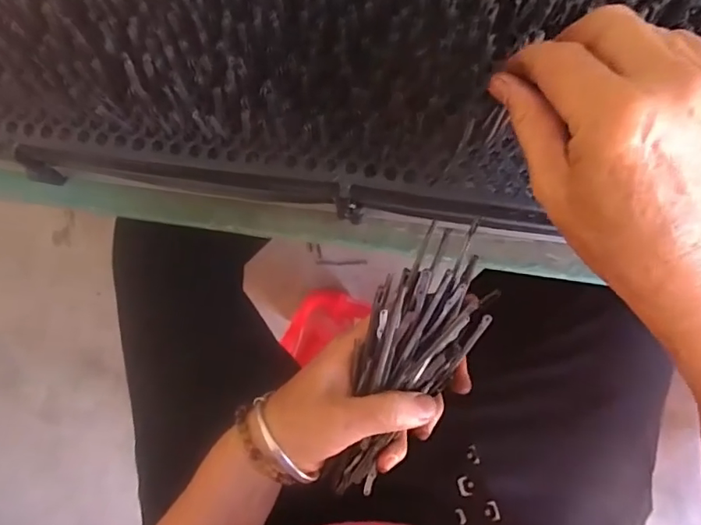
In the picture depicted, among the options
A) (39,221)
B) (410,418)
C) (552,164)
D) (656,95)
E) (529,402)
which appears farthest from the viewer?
(39,221)

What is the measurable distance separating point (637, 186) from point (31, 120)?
1.063 feet

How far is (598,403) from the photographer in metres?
0.418

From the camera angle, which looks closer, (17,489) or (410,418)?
(410,418)

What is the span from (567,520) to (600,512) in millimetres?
28

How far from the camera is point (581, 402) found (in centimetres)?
41.8

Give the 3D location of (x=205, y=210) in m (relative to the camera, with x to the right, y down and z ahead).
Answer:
(-0.112, -0.040, 0.389)

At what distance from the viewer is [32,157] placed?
33.1 cm

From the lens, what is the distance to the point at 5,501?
3.378 ft

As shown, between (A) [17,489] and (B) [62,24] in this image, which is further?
(A) [17,489]

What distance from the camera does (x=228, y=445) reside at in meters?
0.307

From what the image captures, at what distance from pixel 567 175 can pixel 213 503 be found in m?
0.258

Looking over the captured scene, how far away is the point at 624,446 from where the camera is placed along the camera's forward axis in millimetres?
416

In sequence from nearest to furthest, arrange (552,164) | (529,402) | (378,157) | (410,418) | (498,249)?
1. (552,164)
2. (410,418)
3. (378,157)
4. (498,249)
5. (529,402)

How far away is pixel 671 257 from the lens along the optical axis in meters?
0.192

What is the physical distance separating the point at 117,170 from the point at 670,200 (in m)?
0.335

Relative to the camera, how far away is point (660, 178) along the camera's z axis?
0.185 metres

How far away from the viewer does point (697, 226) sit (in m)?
0.189

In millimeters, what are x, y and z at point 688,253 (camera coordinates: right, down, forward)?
(118, -3, 191)

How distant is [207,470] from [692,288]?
0.868 ft

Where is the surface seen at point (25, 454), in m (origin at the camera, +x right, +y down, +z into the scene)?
(-0.681, 0.402, 1.013)

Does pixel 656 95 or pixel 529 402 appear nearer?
pixel 656 95
